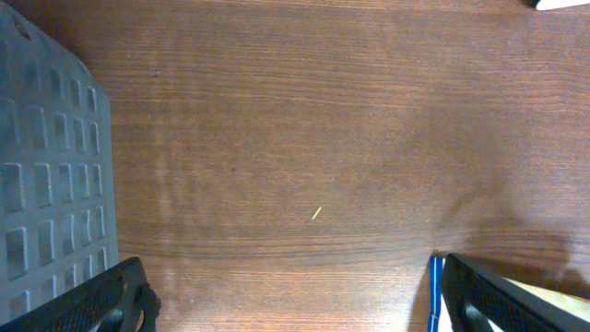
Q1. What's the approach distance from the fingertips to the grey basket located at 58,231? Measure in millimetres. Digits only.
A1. 102

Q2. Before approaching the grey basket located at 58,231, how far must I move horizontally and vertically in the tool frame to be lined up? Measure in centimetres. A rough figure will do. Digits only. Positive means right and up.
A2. [-17, -7]

